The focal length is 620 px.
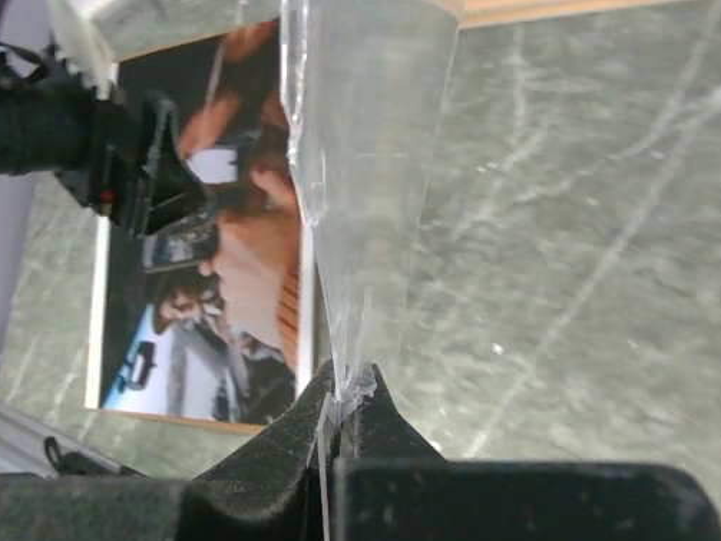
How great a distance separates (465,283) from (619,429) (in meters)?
0.159

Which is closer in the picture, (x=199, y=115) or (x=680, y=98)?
(x=680, y=98)

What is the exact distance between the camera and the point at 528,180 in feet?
1.598

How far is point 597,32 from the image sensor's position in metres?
0.474

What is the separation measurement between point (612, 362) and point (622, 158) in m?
0.149

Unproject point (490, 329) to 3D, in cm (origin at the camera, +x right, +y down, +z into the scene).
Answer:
(10.3, 4.7, 48.8)

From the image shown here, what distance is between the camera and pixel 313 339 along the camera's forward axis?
565 mm

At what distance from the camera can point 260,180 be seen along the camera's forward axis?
612 millimetres

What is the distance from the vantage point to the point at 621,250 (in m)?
0.447

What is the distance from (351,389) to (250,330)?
494 mm

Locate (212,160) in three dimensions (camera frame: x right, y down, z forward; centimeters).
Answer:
(-15.1, -11.2, 64.4)

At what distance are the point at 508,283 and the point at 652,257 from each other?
4.17 inches

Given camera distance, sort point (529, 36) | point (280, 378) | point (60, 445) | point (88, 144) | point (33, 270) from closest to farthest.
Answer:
point (88, 144) < point (529, 36) < point (280, 378) < point (60, 445) < point (33, 270)

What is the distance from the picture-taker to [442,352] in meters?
0.505

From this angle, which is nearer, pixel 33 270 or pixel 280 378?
pixel 280 378

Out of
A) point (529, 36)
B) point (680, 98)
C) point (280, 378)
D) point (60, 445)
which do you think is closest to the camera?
point (680, 98)

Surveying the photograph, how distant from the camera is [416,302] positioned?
52.0cm

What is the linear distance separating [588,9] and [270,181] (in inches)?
12.33

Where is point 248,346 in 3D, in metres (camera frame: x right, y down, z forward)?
(-0.107, 0.073, 0.598)

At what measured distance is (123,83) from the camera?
72.5 centimetres

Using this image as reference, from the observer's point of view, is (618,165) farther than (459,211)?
No

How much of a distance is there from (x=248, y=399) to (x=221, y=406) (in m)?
0.034

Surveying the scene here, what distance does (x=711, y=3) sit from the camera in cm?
43.7
